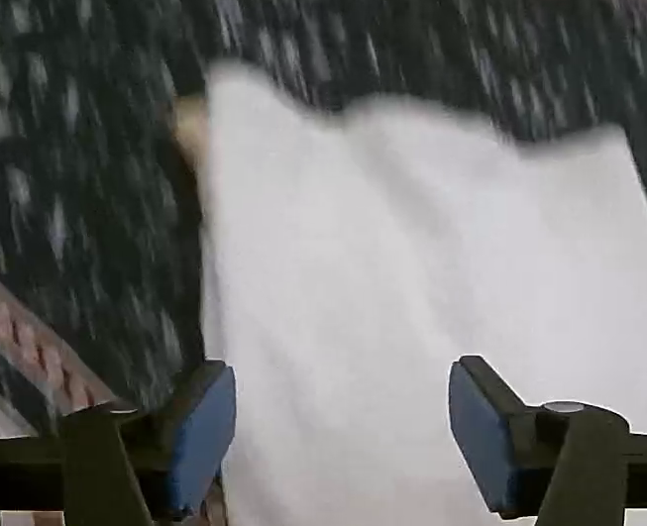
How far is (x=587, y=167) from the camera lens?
0.341m

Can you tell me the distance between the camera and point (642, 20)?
1.480 feet

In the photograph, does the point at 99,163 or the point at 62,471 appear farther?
the point at 99,163

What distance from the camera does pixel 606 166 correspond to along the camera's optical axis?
1.145ft

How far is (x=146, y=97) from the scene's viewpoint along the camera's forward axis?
0.882 feet

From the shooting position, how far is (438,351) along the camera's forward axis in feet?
0.818

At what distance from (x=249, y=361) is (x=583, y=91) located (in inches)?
9.94

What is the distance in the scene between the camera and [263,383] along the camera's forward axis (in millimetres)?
226

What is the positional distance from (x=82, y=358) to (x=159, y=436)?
12.4 centimetres

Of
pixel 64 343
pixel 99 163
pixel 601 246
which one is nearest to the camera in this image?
pixel 64 343

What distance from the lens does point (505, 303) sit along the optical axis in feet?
0.904

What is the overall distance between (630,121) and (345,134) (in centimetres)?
18.5

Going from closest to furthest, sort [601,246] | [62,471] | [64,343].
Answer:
[62,471], [64,343], [601,246]

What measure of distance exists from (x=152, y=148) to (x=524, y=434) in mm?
191

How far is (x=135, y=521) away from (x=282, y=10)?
0.284 meters

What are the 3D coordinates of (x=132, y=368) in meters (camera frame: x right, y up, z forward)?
(-0.057, -0.032, 0.218)

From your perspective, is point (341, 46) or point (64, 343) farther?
point (341, 46)

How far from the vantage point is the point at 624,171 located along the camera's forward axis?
0.352 m

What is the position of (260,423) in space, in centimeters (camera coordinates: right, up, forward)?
(-1.9, -4.8, 21.9)

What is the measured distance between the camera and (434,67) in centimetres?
33.9

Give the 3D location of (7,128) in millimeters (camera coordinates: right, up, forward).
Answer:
(-110, 45, 240)

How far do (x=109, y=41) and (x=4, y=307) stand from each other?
120mm

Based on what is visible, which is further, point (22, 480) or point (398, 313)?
point (398, 313)
